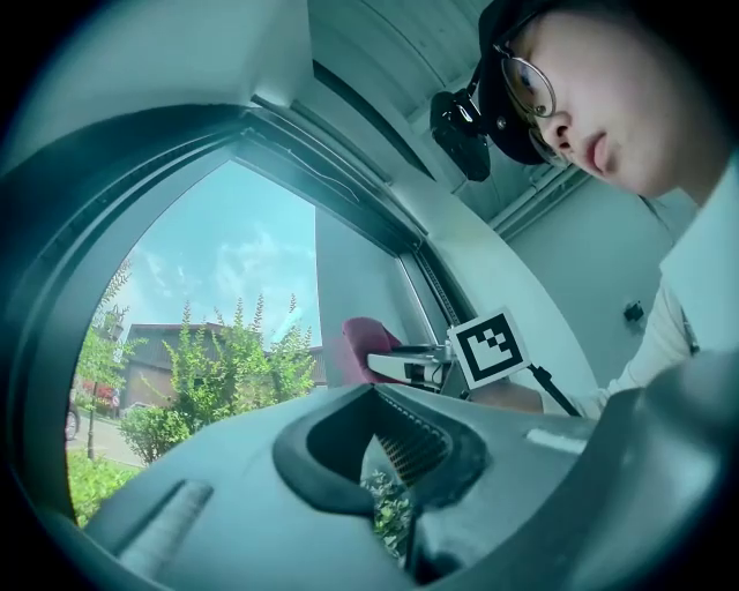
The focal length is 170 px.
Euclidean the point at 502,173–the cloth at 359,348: 233 centimetres
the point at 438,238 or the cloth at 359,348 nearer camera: The cloth at 359,348
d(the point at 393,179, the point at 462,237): 73 centimetres
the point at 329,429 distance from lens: 7 centimetres
